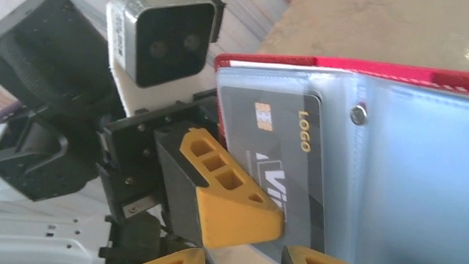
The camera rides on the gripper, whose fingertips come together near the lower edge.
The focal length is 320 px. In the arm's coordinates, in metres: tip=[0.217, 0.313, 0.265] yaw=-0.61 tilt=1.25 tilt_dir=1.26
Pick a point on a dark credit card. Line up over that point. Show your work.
Dark credit card: pixel (281, 167)
Where the gripper would land: below the image
Error right in the image: about 0.004 m
Error up in the image: about 0.042 m
Image right, in the arm's axes = (cos(yaw), sin(yaw)) = (cos(-0.61), sin(-0.61)) = (0.820, -0.573)
Image up, in the arm's axes = (-sin(yaw), cos(yaw)) = (0.573, 0.820)
Move = error right * image right + error up * image up = 0.004 * (0.820, -0.573) + 0.042 * (0.573, 0.820) = (0.027, 0.032) m
New position = tip + move = (0.217, 0.313) + (0.027, 0.032) = (0.244, 0.345) m
Distance to move = sqrt(0.027^2 + 0.032^2) = 0.042 m
Lined up before the move (within 0.02 m)? 0.042 >= 0.02, so no
